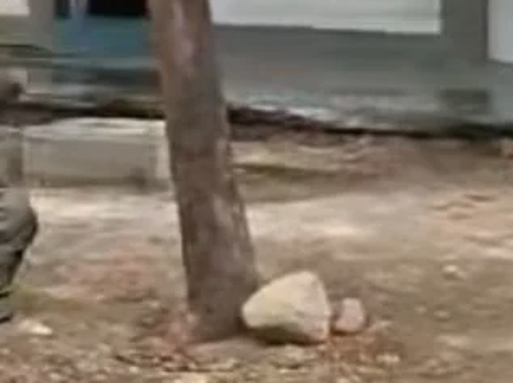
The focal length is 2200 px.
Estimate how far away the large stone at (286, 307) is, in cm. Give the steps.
Opposite edges: (240, 309), (332, 309)
Actual size: about 28.8 cm
Apparent size = 332 - 240 = 92 px
Distance from the camera = focal length * actual size / apparent size = 2200 * 28.8 / 92 = 688.7 cm
